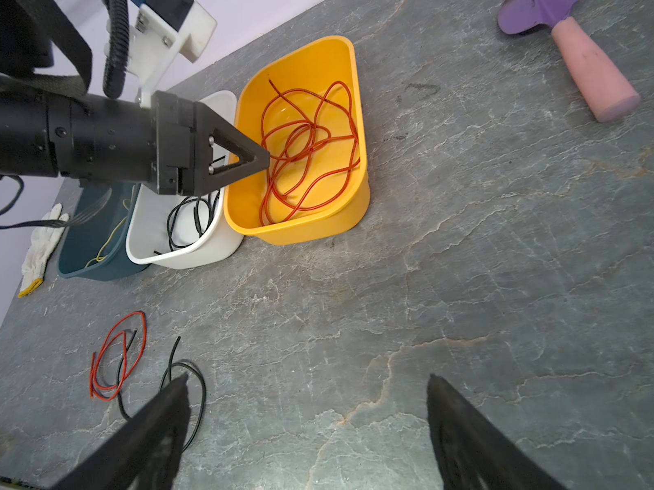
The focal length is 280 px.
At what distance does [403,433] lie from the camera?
225 mm

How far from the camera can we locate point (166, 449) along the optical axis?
0.284 feet

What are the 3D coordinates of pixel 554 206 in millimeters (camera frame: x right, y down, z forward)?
(188, -30, 243)

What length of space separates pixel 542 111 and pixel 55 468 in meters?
0.689

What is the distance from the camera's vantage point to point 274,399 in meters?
0.271

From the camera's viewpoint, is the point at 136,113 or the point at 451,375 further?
the point at 451,375

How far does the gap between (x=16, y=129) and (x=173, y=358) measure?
0.893 ft

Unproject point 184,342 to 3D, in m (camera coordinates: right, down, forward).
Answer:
(-0.180, 0.115, 0.336)

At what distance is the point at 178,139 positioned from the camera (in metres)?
0.188

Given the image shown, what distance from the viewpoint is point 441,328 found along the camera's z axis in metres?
0.241

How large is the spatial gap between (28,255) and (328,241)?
0.736 metres

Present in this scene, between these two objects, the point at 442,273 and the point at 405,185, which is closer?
the point at 442,273

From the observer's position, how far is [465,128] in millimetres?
298

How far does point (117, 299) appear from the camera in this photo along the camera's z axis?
0.417 meters

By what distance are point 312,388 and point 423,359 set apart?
0.103m

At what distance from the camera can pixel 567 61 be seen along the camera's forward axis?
0.859 feet

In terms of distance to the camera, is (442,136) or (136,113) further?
(442,136)
